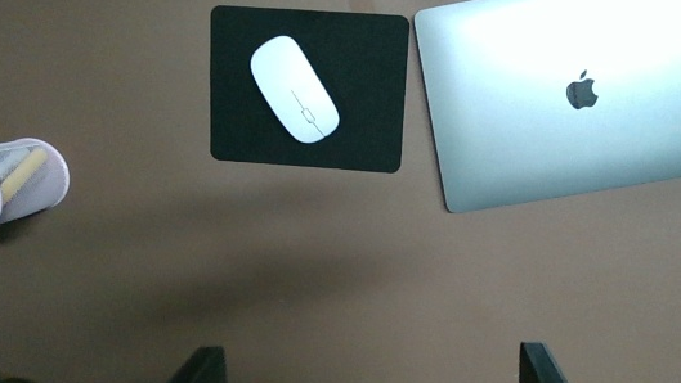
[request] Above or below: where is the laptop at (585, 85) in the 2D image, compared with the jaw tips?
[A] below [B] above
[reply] [B] above
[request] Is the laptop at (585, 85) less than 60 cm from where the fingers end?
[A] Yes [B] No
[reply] [A] Yes
